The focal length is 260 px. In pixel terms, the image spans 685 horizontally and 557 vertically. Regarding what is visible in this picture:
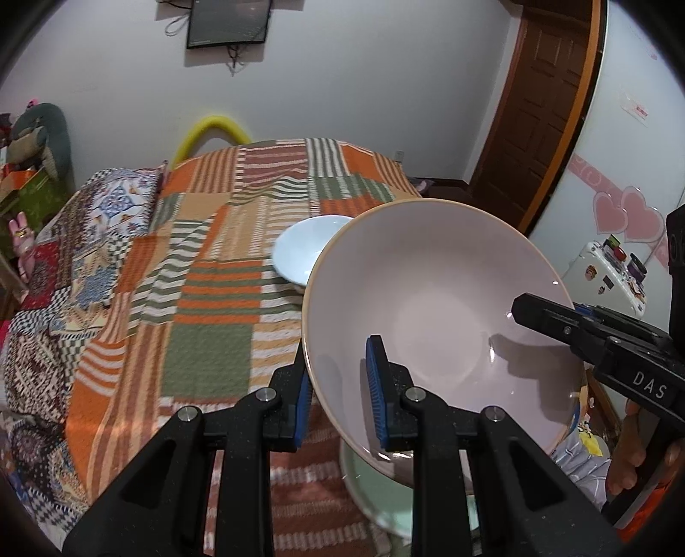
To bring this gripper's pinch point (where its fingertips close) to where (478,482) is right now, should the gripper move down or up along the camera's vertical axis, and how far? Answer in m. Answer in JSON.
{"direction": "down", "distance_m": 0.024}

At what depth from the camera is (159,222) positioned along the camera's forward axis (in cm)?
47.9

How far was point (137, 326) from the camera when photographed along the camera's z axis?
0.877 ft

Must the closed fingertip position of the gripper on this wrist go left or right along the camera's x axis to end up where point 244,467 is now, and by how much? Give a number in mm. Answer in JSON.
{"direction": "left", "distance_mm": 23}

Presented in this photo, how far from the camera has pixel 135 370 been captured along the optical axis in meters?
0.225

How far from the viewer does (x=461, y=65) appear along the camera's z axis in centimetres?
133.2

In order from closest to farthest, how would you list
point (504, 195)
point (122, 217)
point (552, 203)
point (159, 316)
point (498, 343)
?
point (498, 343), point (159, 316), point (122, 217), point (552, 203), point (504, 195)

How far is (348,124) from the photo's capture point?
4.804ft

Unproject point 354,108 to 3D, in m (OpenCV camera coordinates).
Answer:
(0.069, -1.040, 1.391)

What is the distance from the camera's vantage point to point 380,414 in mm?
73

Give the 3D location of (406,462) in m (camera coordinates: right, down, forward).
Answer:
(0.023, 0.068, 0.077)

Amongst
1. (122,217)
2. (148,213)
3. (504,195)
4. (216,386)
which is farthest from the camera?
(504,195)

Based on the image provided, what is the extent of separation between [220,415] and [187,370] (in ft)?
0.755

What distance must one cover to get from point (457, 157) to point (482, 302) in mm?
2350

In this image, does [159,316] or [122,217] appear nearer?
[159,316]

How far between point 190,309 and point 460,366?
31.5 centimetres

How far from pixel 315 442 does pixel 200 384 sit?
13.5 centimetres

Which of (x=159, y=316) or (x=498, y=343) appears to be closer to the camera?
(x=498, y=343)

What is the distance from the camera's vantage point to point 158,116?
91.6cm

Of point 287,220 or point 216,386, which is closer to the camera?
point 216,386

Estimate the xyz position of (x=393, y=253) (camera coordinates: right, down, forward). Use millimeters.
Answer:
(29, -14, 153)

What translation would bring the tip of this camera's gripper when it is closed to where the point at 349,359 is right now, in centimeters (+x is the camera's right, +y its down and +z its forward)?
(0.3, 0.5, -1.0)

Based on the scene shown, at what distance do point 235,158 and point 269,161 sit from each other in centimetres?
10.3

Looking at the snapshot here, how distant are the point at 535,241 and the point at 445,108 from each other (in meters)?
1.198

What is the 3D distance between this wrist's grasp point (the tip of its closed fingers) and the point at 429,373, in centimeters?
5.8

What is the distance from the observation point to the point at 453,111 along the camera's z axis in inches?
64.68

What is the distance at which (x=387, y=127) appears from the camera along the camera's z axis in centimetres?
157.3
